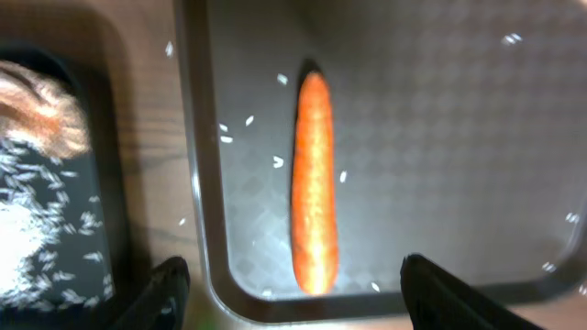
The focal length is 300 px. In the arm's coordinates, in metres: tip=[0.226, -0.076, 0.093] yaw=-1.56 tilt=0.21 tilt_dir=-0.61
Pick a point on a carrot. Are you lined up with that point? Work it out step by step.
Carrot: pixel (315, 248)
Spot straight below the gripper: (275, 173)
Error right in the picture: about 0.023 m
Error up in the picture: about -0.040 m
Picture right, in the arm's axes = (cos(yaw), sin(yaw)) = (cos(-1.56), sin(-1.56)) = (0.011, -1.000)
Picture up, in the arm's axes = (-sin(yaw), cos(yaw)) = (1.000, 0.011)
Move = error right * picture right + error up * picture up = 0.023 * (0.011, -1.000) + (-0.040) * (1.000, 0.011) = (-0.040, -0.023) m
New position = tip + move = (0.226, -0.076) + (-0.040, -0.023) = (0.186, -0.099) m
Distance to move = sqrt((-0.040)^2 + (-0.023)^2) = 0.046 m
Lined up (within 0.02 m)? 0.046 >= 0.02, so no
